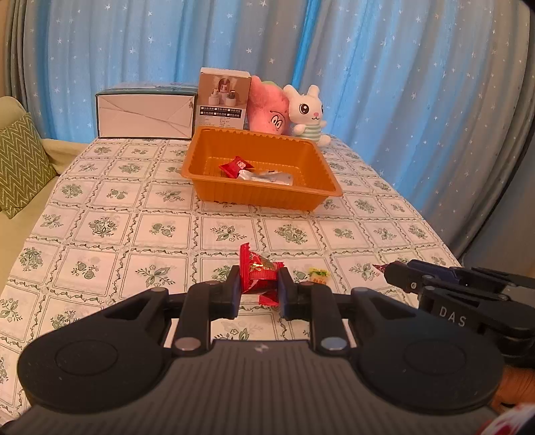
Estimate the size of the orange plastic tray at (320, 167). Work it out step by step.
Physical size ~ 27.5 cm
Edge pixels: (183, 161), (334, 176)
Apparent size = sqrt((334 - 183)**2 + (176 - 161)**2) = 152 px
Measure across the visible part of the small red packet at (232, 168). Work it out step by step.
Physical size ~ 5.0 cm
Edge pixels: (225, 173), (245, 160)
Apparent size = sqrt((245 - 225)**2 + (173 - 160)**2) = 24 px
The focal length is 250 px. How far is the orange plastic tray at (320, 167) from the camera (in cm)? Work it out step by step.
Depth = focal length * physical size / apparent size = 250 * 27.5 / 152 = 45.2 cm
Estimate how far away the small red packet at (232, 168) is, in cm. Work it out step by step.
Depth = focal length * physical size / apparent size = 250 * 5.0 / 24 = 52.1 cm
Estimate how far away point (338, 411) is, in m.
0.04
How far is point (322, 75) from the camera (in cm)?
76.3
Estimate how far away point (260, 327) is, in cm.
26.5
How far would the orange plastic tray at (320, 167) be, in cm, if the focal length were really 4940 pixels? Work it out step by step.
Depth = focal length * physical size / apparent size = 4940 * 27.5 / 152 = 893.8 cm
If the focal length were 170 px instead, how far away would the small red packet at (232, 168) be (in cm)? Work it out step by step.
Depth = focal length * physical size / apparent size = 170 * 5.0 / 24 = 35.4 cm
